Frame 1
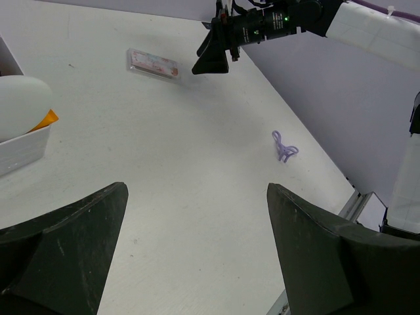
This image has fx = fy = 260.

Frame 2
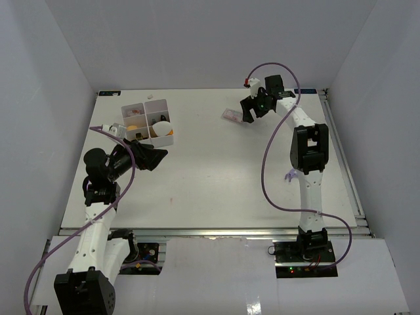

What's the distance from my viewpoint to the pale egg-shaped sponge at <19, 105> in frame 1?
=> around 26.1cm
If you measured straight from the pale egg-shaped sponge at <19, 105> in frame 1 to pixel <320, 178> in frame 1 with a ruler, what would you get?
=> around 66.7cm
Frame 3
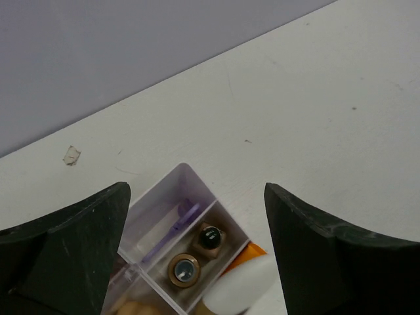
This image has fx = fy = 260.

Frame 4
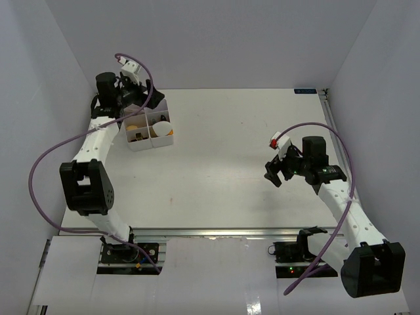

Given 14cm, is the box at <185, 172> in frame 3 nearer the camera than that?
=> no
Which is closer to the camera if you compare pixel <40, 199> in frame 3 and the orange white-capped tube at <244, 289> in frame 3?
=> the orange white-capped tube at <244, 289> in frame 3
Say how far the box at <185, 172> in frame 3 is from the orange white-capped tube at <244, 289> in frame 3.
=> around 12.0cm
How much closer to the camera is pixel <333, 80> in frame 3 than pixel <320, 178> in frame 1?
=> 22.2cm
